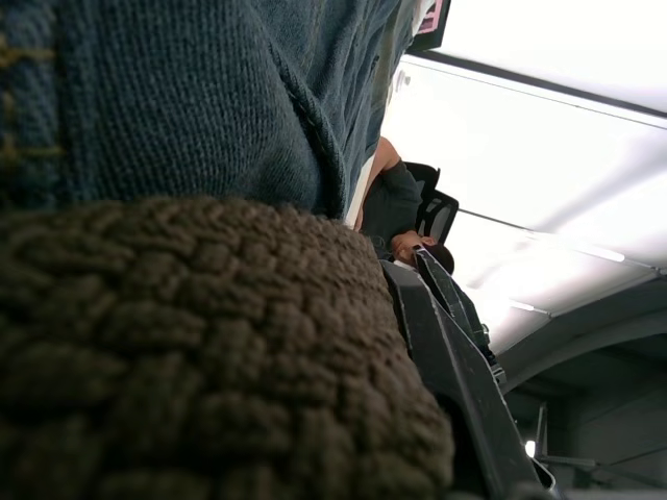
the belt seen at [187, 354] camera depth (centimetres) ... 5.4
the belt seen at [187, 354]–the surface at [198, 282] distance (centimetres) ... 1.1
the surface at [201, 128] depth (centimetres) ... 6.9
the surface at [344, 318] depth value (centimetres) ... 6.9
